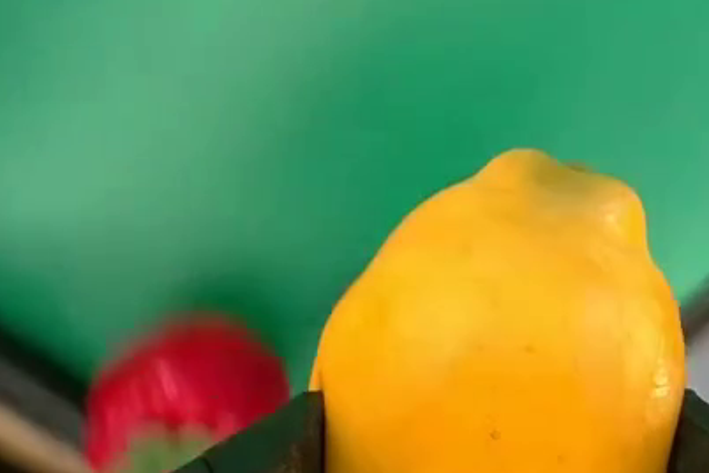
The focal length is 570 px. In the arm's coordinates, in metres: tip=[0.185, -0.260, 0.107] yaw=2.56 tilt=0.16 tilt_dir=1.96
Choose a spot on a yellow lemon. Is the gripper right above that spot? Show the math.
Yellow lemon: pixel (496, 387)
Going straight down, the gripper lands at: (474, 411)
Error right in the image ≈ -0.001 m
Error up in the image ≈ 0.018 m
Image right, in the arm's axes = (cos(yaw), sin(yaw)) = (cos(2.56), sin(2.56)) = (-0.836, 0.549)
Image up, in the arm's axes = (-sin(yaw), cos(yaw)) = (-0.549, -0.836)
Move = error right × image right + error up × image up = -0.001 × (-0.836, 0.549) + 0.018 × (-0.549, -0.836) = (-0.009, -0.016) m
Target = tip + move = (0.185, -0.260) + (-0.009, -0.016) = (0.176, -0.276) m
Distance to move = √((-0.009)² + (-0.016)²) = 0.018 m
Lined up (within 0.02 m)? 0.018 < 0.02, so yes
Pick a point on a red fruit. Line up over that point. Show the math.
Red fruit: pixel (184, 405)
Going straight down, the gripper lands at: (474, 411)
Error right in the image ≈ -0.078 m
Error up in the image ≈ -0.042 m
Image right, in the arm's axes = (cos(yaw), sin(yaw)) = (cos(2.56), sin(2.56)) = (-0.836, 0.549)
Image up, in the arm's axes = (-sin(yaw), cos(yaw)) = (-0.549, -0.836)
Move = error right × image right + error up × image up = -0.078 × (-0.836, 0.549) + (-0.042) × (-0.549, -0.836) = (0.088, -0.008) m
Target = tip + move = (0.185, -0.260) + (0.088, -0.008) = (0.273, -0.268) m
Distance to move = √(0.088² + (-0.008)²) = 0.088 m
Lined up before the move (within 0.02 m)? 0.088 ≥ 0.02, so no
